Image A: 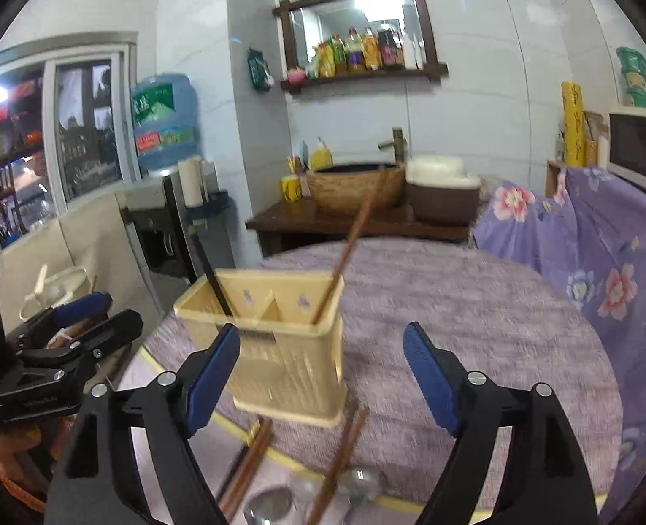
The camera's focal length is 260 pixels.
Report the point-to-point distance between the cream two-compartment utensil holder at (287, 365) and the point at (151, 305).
I get 1.170 m.
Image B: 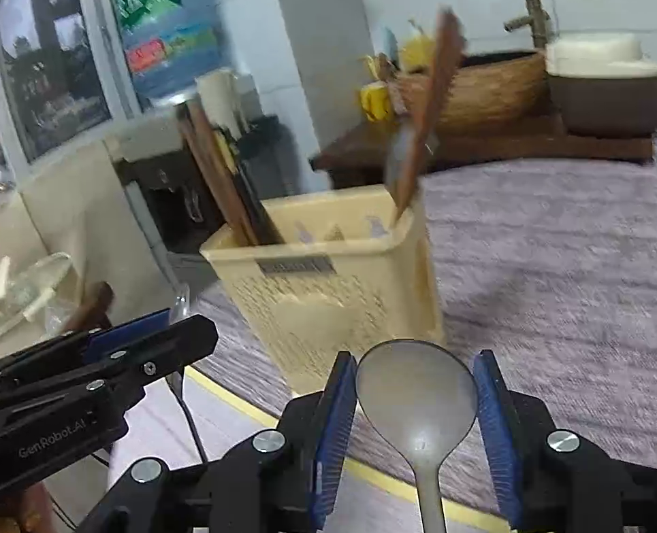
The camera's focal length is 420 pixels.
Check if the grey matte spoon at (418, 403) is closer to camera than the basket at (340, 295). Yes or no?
yes
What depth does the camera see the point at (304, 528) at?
Approximately 0.069 m.
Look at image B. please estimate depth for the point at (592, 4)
0.789 m or so.
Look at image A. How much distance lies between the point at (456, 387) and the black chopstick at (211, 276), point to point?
It comes to 0.234 m.
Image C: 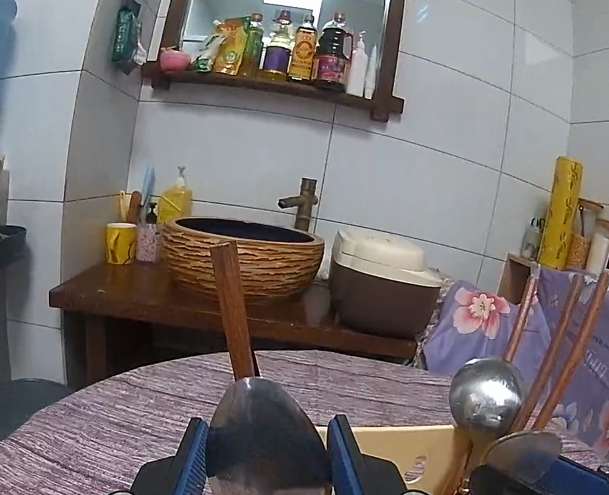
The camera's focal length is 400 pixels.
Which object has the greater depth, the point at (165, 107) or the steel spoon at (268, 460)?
I think the point at (165, 107).
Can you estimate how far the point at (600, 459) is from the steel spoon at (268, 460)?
The distance is about 0.587 m.
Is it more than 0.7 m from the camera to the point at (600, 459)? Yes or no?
no
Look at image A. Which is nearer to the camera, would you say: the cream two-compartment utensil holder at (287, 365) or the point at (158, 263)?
The cream two-compartment utensil holder at (287, 365) is nearer the lens.
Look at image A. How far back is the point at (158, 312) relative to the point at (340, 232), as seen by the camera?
Close to 0.244 m.
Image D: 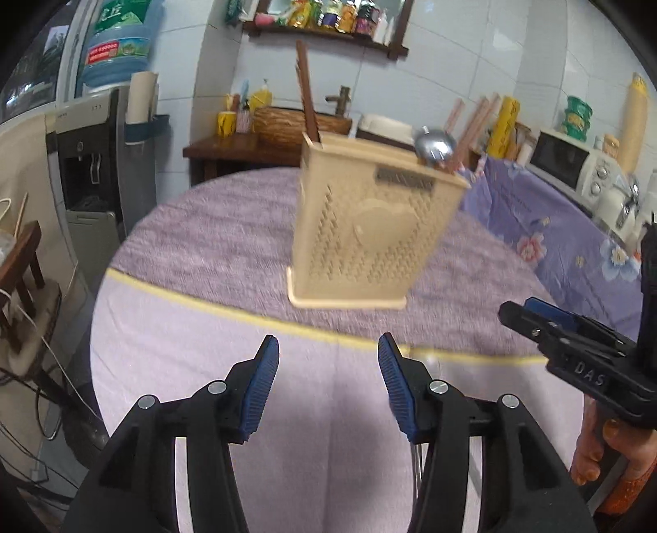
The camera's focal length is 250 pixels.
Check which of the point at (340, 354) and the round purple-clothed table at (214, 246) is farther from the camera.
The round purple-clothed table at (214, 246) lies farther out.
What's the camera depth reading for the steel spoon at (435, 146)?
About 0.216 m from the camera.
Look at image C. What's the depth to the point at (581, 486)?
That's 0.121 m.
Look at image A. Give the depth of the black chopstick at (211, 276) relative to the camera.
Maybe 0.243 m.
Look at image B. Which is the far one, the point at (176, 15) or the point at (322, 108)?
It's the point at (322, 108).
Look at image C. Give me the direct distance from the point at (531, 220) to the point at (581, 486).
My estimate is 1.371 m.
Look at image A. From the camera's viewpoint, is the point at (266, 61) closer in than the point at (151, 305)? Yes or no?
yes
